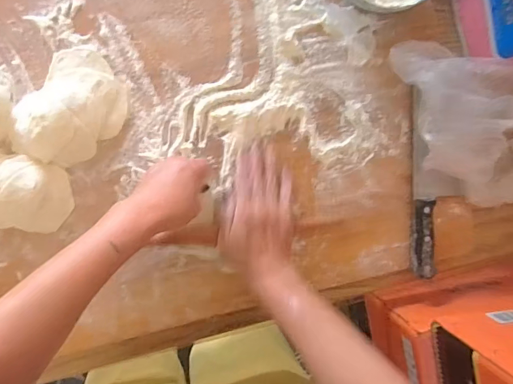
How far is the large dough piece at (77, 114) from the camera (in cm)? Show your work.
Endpoints: (96, 50), (18, 153)
Physical size ≈ 16.3 cm
Size in the image = √((96 − 18)² + (153 − 50)²) = 129 px
Focal length ≈ 440 px
Depth = focal length × physical size / size in the image = 440 × 16.3 / 129 = 55.6 cm
